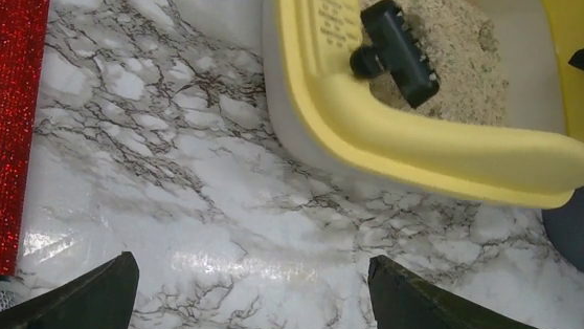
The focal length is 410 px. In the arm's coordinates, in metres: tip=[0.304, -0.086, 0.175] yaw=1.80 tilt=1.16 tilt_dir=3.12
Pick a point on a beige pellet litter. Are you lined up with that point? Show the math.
Beige pellet litter: pixel (452, 29)
Going straight down, the gripper lands at: (148, 284)
Offset right in the image: about 0.314 m
Offset up in the image: about 0.290 m
Image right, in the arm's axes = (cos(yaw), sin(yaw)) = (cos(1.80), sin(1.80)) = (-0.227, 0.974)
Image up, in the arm's axes = (-sin(yaw), cos(yaw)) = (-0.974, -0.227)
Move = offset right * image right + offset up * image up = 0.314 * (-0.227, 0.974) + 0.290 * (-0.974, -0.227) = (-0.354, 0.240) m
New position = tip + move = (0.304, -0.086) + (-0.354, 0.240) = (-0.050, 0.154) m
Distance to move = sqrt((-0.354)^2 + 0.240^2) = 0.428 m
Lined up (within 0.02 m)? 0.428 >= 0.02, so no
